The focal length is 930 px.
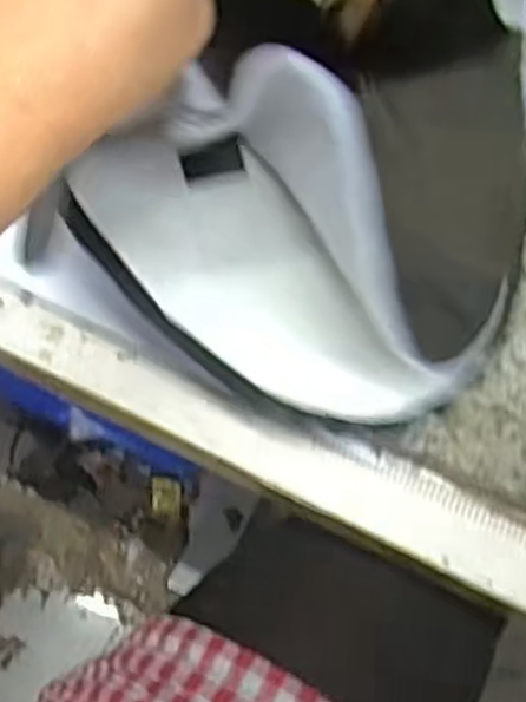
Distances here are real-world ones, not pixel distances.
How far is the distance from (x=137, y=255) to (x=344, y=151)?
112 millimetres

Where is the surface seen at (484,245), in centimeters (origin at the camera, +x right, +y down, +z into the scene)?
(9.7, -4.6, 41.3)

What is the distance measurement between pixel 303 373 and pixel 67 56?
0.629 ft

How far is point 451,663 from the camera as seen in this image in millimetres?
498

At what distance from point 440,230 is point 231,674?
0.793 feet

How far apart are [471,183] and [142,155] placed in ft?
0.496

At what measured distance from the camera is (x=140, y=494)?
3.852 ft

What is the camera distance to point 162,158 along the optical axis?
43.5 cm

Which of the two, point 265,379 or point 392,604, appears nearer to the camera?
point 265,379

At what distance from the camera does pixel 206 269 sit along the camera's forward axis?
42.2cm

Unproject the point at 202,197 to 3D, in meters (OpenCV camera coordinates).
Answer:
(-0.028, -0.071, 0.430)

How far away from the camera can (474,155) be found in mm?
414

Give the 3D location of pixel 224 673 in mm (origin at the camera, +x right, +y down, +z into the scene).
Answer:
(-20, 162, 469)

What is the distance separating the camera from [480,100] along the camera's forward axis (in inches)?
16.20

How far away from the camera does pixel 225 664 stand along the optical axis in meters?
0.472

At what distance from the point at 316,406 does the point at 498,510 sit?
3.95 inches

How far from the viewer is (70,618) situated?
3.667ft

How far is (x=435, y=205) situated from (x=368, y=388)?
0.289ft

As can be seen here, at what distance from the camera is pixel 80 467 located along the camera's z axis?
1.163 m
